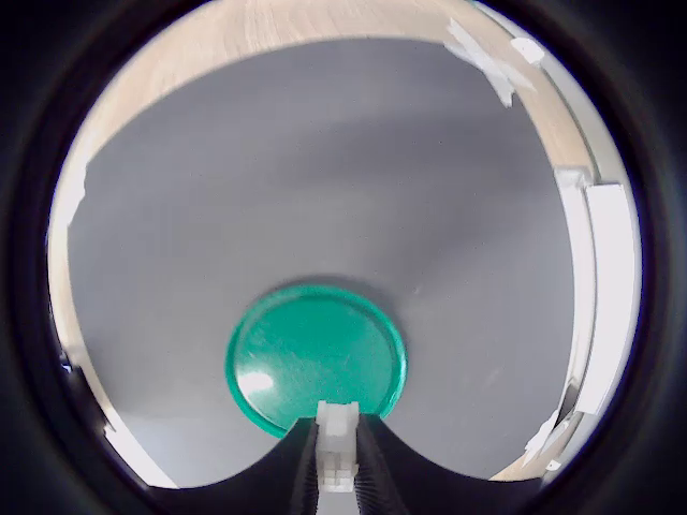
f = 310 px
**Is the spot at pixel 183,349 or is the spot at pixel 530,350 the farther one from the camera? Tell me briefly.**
The spot at pixel 530,350.

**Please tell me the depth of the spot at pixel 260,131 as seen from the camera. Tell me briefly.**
Roughly 129 mm.

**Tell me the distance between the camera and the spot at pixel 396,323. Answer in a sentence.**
It's roughly 142 mm from the lens.

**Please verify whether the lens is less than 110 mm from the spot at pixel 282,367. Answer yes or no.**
no

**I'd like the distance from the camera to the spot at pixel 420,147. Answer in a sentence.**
It's roughly 141 mm from the lens.

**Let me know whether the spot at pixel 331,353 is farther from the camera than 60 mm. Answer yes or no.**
yes

